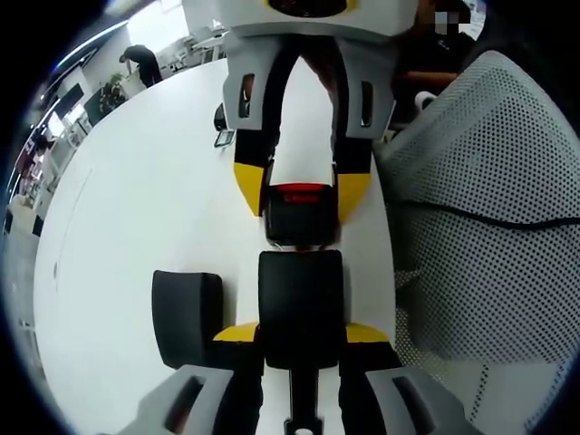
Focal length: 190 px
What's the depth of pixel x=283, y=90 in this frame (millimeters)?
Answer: It's 96 millimeters away.
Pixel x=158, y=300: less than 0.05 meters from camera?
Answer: nope
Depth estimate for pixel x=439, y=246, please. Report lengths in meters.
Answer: Roughly 0.125 meters.
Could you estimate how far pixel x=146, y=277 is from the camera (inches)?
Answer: 5.4 inches or so.
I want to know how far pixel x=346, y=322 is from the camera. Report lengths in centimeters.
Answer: The camera is 12.3 centimeters from pixel x=346, y=322.
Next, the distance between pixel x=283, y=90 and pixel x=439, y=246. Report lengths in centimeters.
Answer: Estimated: 16.1 centimeters.
